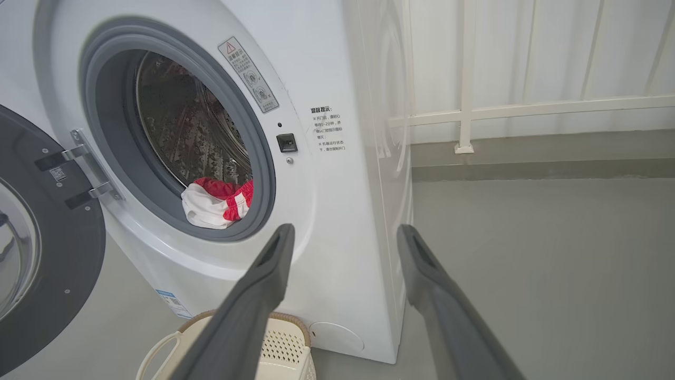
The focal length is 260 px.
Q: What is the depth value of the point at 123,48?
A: 29.9 centimetres
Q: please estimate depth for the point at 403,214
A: 52.4 centimetres
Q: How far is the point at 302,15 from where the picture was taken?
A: 21.2 centimetres
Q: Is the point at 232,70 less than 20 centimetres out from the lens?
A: no
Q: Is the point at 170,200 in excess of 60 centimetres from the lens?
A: no
